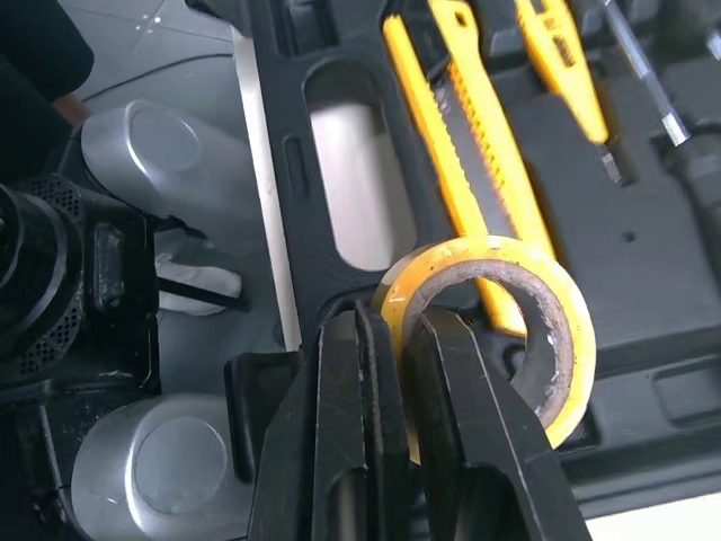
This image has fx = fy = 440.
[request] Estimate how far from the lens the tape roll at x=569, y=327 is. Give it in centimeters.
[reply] 8.7 centimeters
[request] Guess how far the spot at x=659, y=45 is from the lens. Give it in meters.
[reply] 0.168 meters
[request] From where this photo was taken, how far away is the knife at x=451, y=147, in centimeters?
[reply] 15.6 centimeters
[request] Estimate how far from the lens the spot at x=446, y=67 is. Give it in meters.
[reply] 0.167 meters
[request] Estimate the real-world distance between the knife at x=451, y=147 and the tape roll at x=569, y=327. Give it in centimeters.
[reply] 8.8 centimeters
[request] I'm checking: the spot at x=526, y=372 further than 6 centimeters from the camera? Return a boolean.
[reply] true
